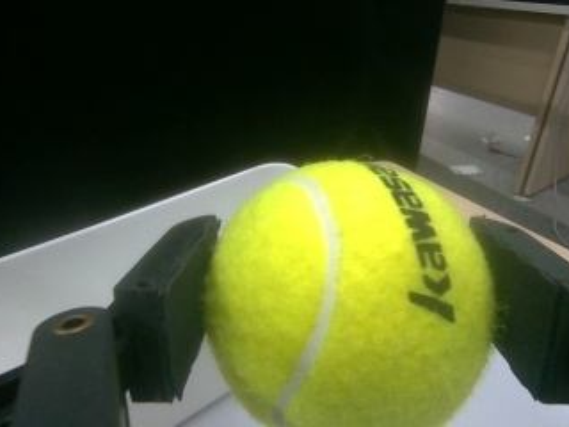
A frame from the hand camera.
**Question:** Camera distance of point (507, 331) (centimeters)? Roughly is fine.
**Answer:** 8

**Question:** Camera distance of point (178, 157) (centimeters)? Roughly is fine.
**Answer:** 124

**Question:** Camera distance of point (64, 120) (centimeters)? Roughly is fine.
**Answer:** 103

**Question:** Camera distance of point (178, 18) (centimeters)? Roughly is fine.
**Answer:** 102

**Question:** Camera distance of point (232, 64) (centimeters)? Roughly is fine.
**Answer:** 115

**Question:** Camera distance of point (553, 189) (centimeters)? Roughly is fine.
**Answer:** 162

